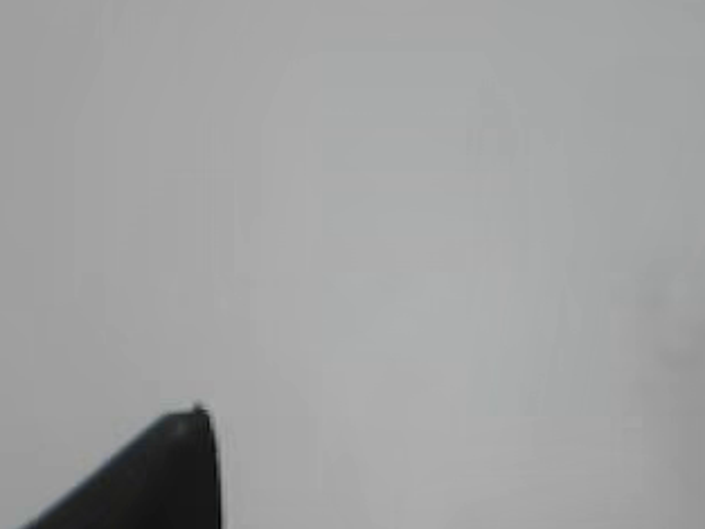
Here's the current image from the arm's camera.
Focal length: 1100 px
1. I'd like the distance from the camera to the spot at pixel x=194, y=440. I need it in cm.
11.4 cm
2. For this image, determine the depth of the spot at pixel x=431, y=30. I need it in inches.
12.5 in
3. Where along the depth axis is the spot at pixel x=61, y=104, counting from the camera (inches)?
12.9 in
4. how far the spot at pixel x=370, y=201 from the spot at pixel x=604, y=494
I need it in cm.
9.9 cm
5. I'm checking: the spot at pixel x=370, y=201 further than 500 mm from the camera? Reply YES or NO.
NO
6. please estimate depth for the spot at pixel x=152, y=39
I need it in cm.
33.0 cm
